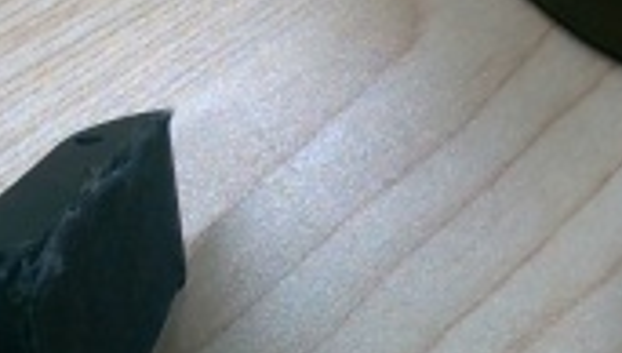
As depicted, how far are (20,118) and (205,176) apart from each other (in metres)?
0.029

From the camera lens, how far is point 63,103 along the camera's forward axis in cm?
11.9

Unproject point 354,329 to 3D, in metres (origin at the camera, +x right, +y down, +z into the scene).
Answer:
(0.006, 0.019, 0.101)

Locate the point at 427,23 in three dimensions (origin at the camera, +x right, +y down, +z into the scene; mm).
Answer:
(18, -23, 119)

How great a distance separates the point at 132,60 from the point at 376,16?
0.121 ft

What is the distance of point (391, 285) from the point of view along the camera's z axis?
10.3 cm

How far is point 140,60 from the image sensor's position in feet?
0.399

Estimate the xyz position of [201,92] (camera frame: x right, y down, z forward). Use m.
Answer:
(-0.015, -0.012, 0.118)

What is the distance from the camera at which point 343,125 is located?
113 mm

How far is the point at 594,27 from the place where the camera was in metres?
0.109

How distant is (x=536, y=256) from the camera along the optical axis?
0.102m

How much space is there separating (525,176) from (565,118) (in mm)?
11

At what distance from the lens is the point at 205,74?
0.119m

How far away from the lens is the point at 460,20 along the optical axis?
119mm

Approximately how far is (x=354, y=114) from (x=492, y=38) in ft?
0.080

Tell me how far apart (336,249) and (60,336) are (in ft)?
0.146

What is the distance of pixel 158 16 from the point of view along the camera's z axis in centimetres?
12.5
